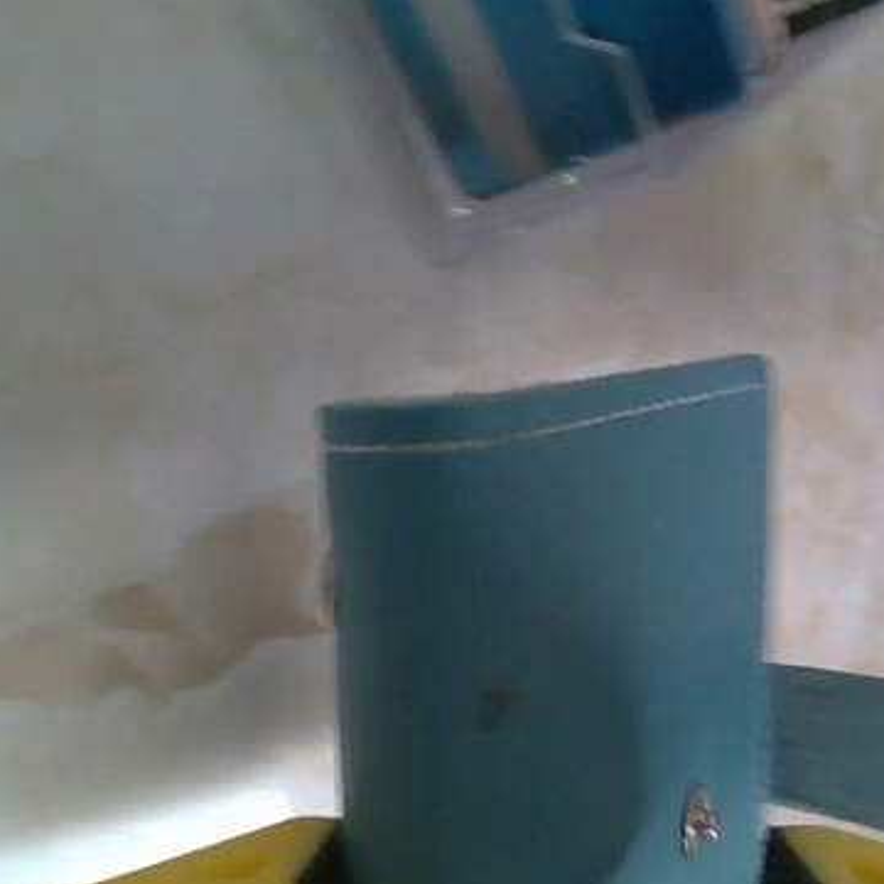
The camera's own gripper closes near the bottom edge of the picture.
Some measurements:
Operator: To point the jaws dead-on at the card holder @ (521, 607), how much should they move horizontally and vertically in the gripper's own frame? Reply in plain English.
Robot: Needs 0.4cm left and 2.8cm up to point at the card holder @ (521, 607).
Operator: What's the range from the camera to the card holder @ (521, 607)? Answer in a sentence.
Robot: I'd estimate 8.4cm.
